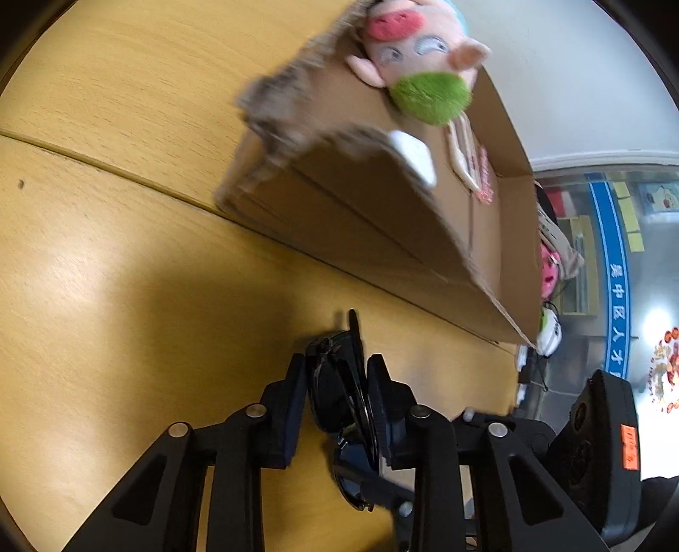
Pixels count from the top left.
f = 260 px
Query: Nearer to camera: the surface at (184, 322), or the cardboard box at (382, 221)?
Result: cardboard box at (382, 221)
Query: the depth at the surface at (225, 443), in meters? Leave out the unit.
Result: 0.060
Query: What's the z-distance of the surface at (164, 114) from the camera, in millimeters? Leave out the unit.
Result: 80
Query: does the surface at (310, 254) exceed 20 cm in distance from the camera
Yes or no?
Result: No.
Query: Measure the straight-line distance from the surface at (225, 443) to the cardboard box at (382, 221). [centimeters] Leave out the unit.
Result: 7.4
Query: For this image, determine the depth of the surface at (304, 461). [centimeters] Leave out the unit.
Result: 13.4
